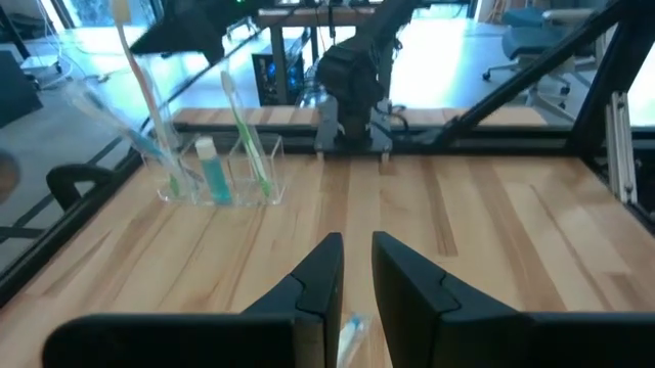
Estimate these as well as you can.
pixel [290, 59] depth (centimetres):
206.1
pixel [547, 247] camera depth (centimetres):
38.1
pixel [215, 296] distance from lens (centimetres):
35.0
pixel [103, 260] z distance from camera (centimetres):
39.7
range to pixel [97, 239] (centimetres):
42.6
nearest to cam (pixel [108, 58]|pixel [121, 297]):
pixel [121, 297]
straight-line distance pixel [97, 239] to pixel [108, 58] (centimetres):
415.4
